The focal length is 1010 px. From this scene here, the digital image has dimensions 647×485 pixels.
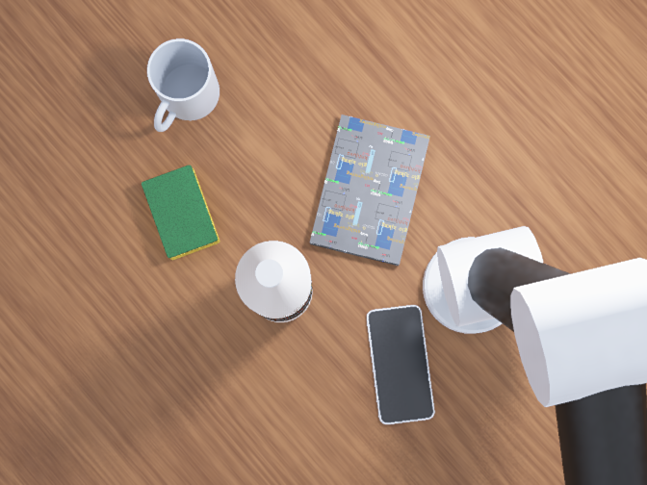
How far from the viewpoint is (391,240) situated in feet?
4.58

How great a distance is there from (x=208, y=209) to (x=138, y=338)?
0.20m

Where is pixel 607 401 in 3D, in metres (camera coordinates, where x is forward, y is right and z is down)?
(0.820, 0.230, 0.129)

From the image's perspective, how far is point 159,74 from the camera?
1398mm

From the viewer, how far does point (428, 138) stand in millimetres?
1411

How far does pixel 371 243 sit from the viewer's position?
1.40m

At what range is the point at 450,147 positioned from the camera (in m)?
1.43

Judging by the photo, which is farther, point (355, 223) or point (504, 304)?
point (355, 223)

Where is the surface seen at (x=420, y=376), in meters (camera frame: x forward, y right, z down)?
(1.389, 0.133, 0.184)

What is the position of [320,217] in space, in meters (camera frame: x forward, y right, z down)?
(1.399, -0.005, -0.034)

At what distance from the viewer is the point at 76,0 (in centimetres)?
145.6

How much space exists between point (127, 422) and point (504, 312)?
0.62m

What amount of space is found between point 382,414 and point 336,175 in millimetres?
335

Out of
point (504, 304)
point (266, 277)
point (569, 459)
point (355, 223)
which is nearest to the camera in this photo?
point (569, 459)

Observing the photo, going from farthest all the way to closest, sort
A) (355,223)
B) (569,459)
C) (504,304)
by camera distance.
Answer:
(355,223) > (504,304) > (569,459)

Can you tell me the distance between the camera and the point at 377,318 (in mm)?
1398

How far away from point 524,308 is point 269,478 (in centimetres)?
66.9

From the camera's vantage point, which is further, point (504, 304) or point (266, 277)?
point (266, 277)

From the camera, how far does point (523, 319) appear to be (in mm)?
831

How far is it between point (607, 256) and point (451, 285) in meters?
0.33

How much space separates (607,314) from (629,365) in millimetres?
44

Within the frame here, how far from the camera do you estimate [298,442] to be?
4.551 ft
